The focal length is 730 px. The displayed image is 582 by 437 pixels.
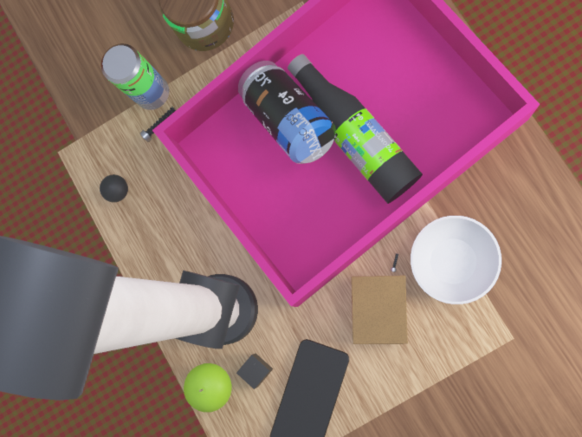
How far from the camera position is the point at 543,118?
5.761ft

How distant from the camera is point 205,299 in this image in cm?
78.3

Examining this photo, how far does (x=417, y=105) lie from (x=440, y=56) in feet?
0.247

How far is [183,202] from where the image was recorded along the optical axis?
1.033m

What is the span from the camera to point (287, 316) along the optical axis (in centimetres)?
99.4

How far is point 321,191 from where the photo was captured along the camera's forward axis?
100.6 cm

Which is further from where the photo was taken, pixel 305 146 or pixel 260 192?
pixel 260 192

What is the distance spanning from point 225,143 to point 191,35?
0.154 metres

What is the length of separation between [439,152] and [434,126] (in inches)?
1.45

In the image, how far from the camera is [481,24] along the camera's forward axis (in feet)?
5.918

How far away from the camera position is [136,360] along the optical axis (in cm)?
181.1

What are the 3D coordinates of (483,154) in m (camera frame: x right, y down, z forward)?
(0.255, -0.084, 0.969)

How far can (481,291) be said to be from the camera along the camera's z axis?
0.936 m

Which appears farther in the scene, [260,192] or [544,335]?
[260,192]

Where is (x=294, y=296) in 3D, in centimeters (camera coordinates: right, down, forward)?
(0.4, 9.9, 92.1)

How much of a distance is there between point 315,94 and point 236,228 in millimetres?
211
